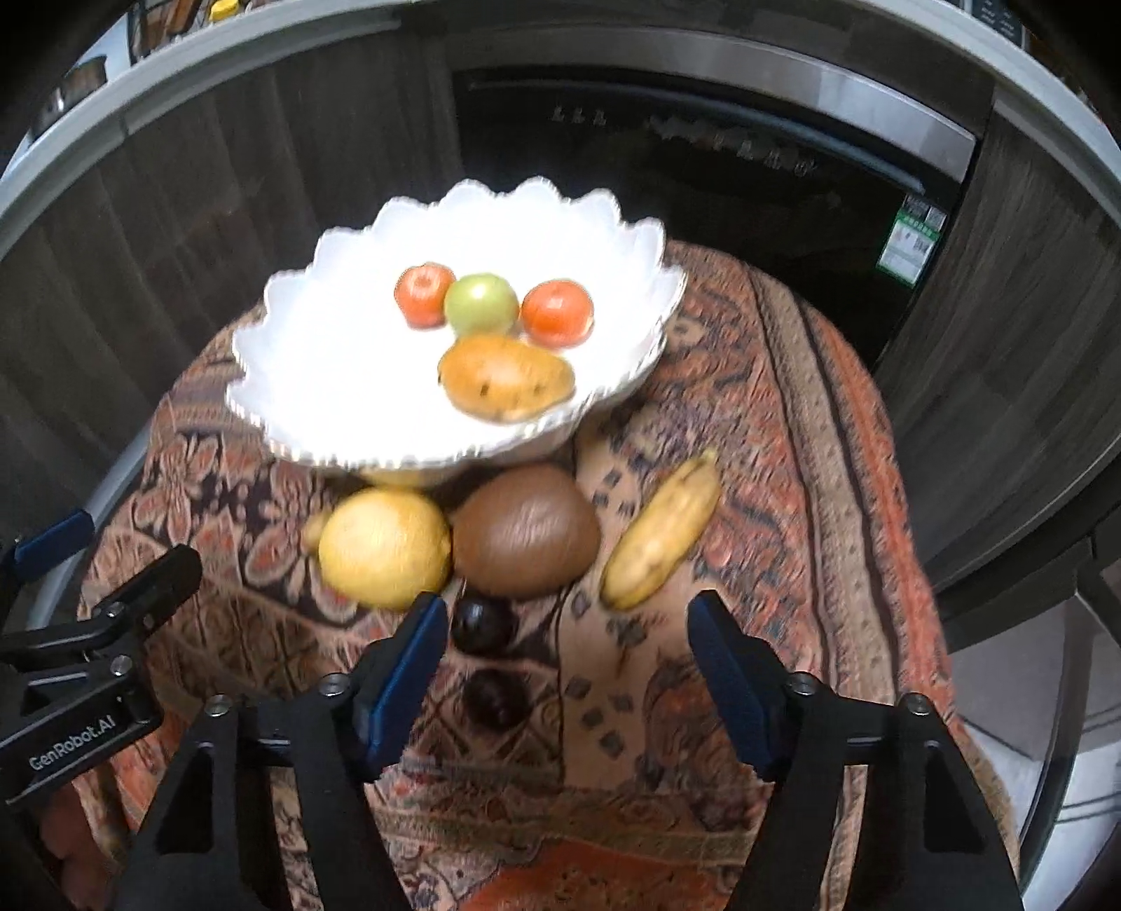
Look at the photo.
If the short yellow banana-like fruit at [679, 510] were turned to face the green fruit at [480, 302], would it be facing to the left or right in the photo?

Left.

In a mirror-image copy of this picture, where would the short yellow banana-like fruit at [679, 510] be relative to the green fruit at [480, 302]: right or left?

Left.

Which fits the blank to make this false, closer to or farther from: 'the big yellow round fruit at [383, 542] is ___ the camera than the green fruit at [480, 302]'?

Farther from.

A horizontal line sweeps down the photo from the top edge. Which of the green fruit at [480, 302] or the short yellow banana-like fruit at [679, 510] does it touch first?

The green fruit.

